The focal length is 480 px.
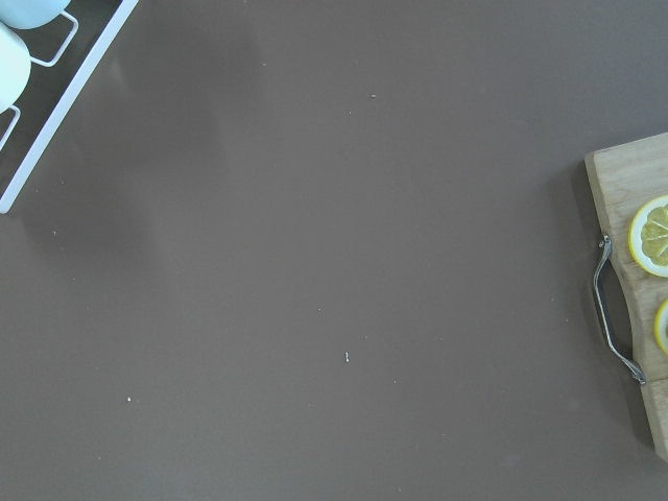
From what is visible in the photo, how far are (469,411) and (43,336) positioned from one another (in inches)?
14.01

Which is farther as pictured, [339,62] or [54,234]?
[54,234]

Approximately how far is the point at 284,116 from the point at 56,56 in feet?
0.619

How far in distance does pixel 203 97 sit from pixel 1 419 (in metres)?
0.323

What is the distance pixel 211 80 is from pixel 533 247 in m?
0.285

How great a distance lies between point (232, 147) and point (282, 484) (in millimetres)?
276

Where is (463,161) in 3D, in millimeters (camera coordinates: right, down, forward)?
(100, -70, 374)

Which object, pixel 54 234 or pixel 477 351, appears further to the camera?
pixel 54 234

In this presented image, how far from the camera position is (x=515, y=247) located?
0.373 metres

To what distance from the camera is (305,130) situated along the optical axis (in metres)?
0.383

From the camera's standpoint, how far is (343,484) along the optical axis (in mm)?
390

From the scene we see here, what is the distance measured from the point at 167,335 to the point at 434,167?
25.4cm

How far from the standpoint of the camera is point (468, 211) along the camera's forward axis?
1.229 feet

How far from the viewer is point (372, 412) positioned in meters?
0.386

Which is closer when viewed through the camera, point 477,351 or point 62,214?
point 477,351

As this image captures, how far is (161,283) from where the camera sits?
397 mm

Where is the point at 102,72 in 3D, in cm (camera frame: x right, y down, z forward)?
(-18.9, -14.7, 39.5)

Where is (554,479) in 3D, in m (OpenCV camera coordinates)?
(0.172, 0.177, 0.376)

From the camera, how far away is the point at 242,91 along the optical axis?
0.386 meters

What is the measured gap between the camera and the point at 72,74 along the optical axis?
0.390 m

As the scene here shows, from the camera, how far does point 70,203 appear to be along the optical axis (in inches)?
15.79
